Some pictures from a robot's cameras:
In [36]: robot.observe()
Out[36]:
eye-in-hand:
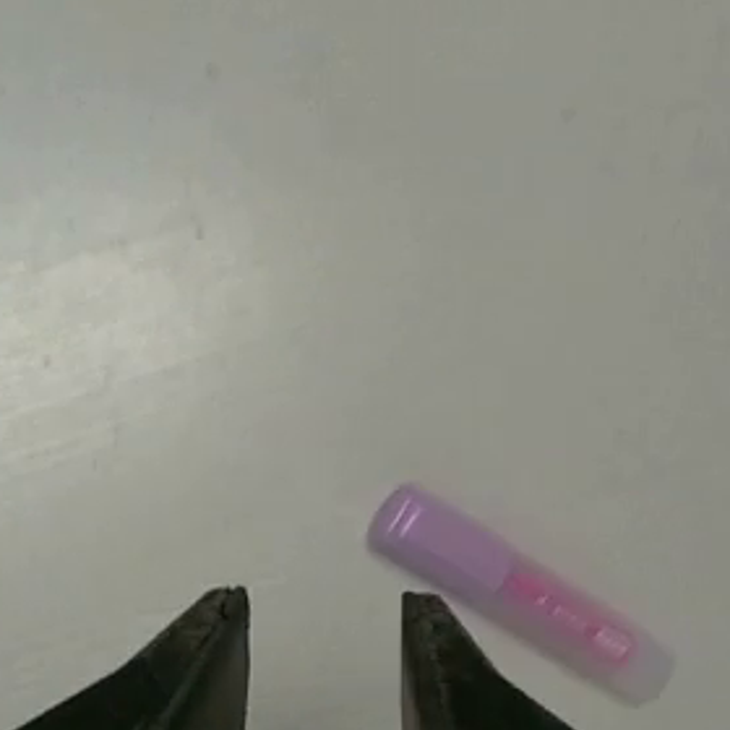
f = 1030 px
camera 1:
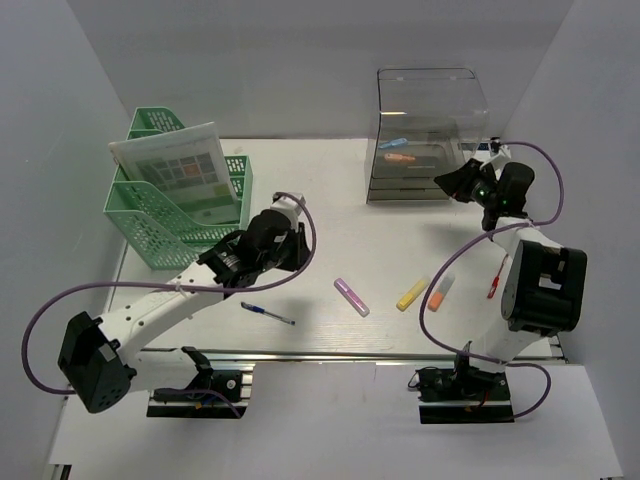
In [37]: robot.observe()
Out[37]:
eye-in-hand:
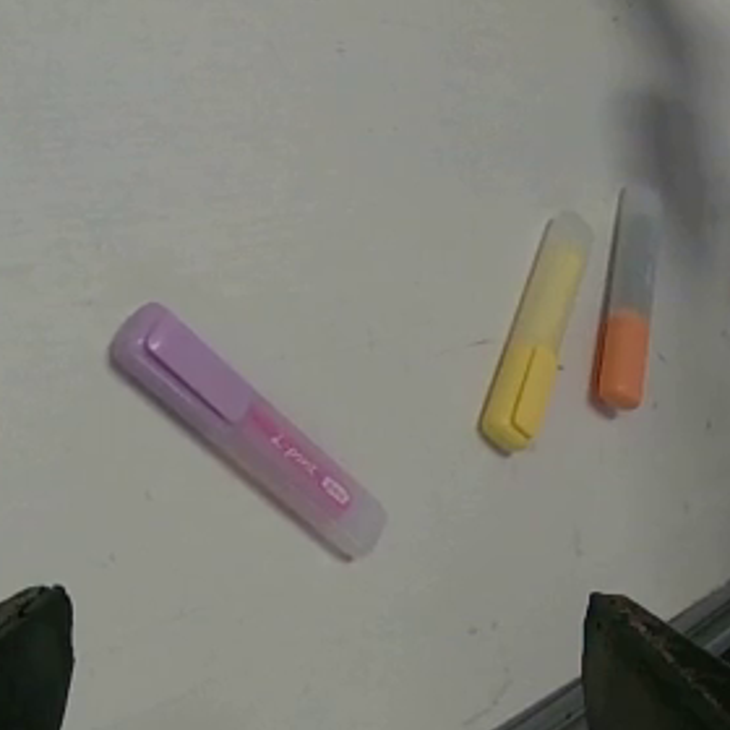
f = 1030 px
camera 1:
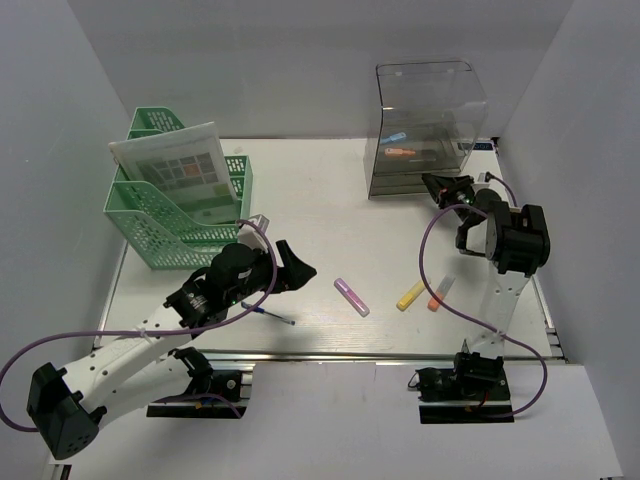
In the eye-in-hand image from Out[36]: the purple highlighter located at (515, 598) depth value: 337 millimetres
